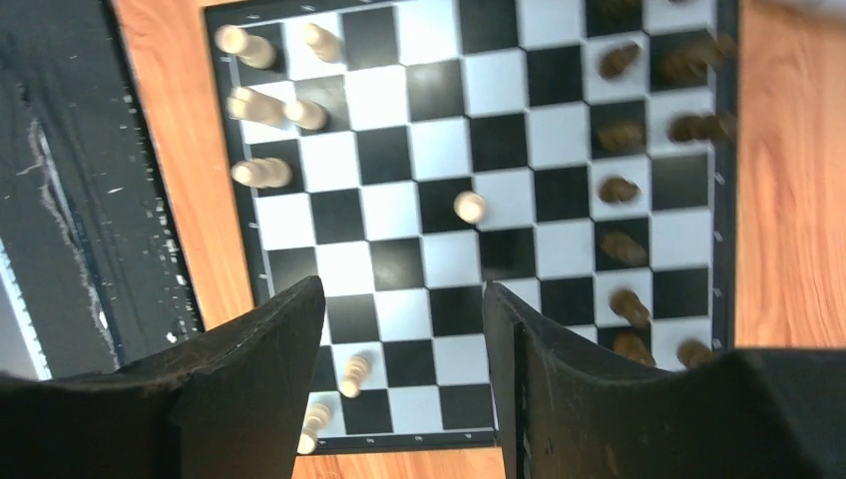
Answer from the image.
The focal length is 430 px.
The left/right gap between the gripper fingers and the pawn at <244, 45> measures 0.08 m to the left.
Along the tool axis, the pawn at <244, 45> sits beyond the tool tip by 0.12 m.
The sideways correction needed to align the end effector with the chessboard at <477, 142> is 0.04 m to the right.
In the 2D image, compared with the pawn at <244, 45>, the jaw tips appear lower.
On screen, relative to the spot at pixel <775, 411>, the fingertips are higher.
